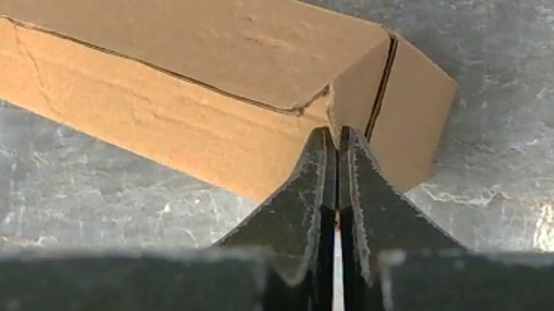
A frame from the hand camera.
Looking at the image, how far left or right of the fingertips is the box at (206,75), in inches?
1.4 left
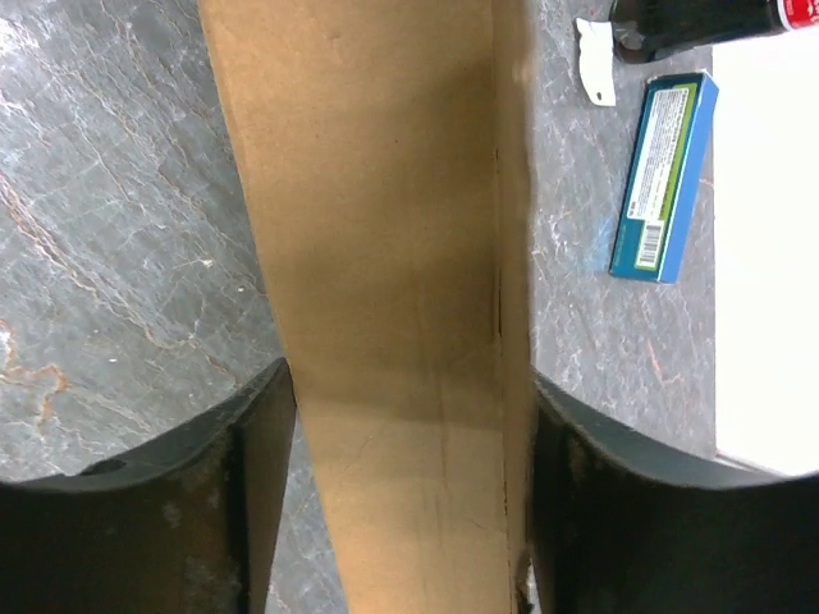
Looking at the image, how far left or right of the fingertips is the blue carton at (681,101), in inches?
10.0 right
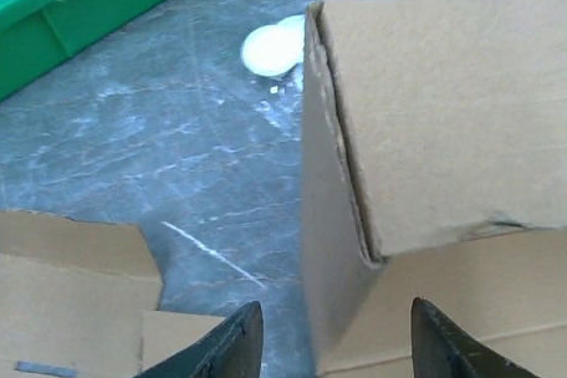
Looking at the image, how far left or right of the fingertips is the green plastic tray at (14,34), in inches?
6.8 left
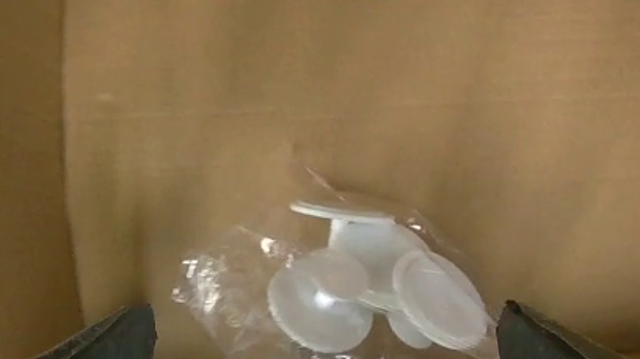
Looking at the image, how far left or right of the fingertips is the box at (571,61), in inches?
3.8 right
